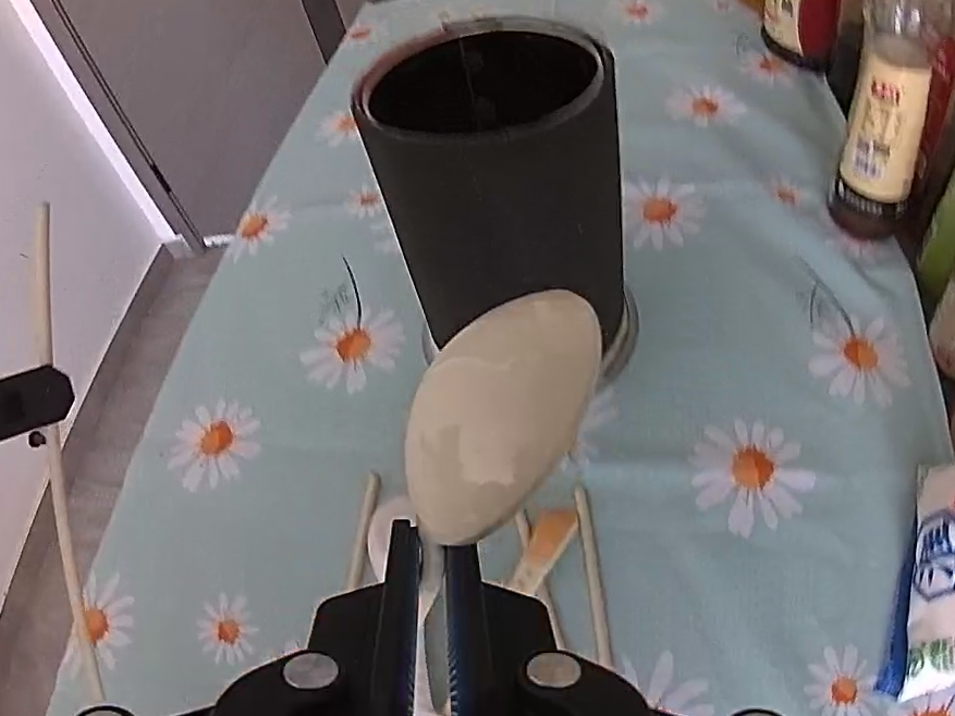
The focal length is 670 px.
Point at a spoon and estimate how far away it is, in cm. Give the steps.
Pixel: (504, 418)
Edges: (434, 358), (558, 464)
Span in the image = √((558 - 434)² + (464 - 358)²) = 163 px
Real span ≈ 2.8 cm
Distance = focal length · real span / span in the image = 670 · 2.8 / 163 = 11.5 cm
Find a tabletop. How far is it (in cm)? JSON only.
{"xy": [749, 353], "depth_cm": 32.6}
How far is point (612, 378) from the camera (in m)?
0.337
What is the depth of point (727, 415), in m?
0.310
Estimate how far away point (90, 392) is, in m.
1.608
